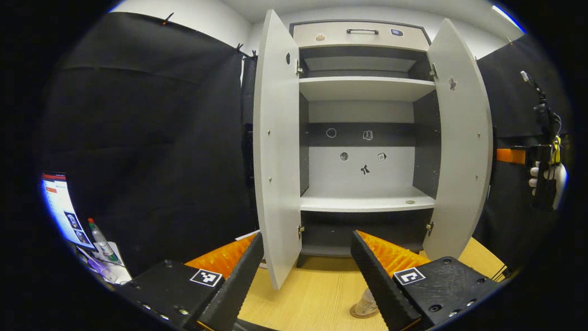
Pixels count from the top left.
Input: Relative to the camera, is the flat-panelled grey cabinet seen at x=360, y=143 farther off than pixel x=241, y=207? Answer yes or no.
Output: No
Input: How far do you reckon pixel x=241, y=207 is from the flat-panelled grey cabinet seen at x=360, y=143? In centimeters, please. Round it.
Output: 92
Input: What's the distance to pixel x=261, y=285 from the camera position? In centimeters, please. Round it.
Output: 50
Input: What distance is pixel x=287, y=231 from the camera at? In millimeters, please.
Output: 411
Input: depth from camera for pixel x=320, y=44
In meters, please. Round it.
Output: 0.46
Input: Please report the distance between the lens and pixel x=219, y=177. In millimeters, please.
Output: 1008
